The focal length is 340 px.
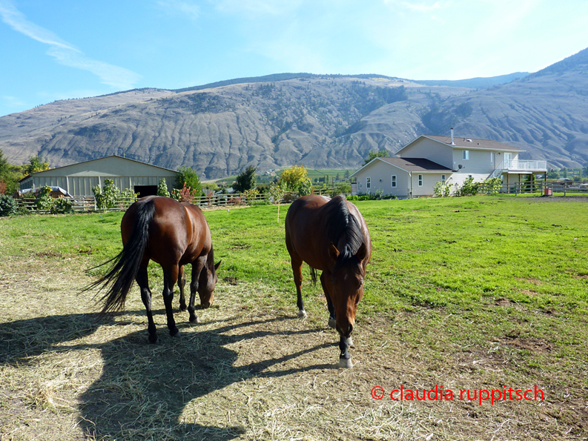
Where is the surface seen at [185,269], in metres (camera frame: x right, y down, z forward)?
(-2.45, 1.10, 7.55)

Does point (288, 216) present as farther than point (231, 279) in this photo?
No

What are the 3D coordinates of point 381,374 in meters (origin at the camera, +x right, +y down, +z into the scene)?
(0.92, 1.62, 3.53)

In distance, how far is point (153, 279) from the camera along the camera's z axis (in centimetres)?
689

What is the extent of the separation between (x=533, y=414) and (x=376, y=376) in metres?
1.34

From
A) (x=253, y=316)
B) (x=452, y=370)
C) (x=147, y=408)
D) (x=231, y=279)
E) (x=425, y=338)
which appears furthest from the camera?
(x=231, y=279)

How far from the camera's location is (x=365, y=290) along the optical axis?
236 inches

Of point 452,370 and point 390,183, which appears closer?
point 452,370

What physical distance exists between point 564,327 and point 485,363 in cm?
155

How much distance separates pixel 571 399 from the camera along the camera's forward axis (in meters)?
3.01

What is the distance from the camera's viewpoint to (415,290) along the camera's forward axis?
5936 millimetres

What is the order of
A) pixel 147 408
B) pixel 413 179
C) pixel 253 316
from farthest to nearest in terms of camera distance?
pixel 413 179 > pixel 253 316 > pixel 147 408

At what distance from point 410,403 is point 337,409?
0.68 m

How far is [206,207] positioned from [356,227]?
2558 cm

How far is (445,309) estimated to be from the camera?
5116 mm

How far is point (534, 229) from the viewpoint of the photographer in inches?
441

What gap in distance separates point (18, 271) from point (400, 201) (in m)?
23.1

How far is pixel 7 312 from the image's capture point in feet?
16.4

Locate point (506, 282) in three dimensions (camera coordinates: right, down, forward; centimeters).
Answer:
(382, 112, 603)

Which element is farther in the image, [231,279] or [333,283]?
[231,279]

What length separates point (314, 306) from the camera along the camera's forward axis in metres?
5.49

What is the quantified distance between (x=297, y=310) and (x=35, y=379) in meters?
3.33

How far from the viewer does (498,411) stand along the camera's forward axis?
2.91 m
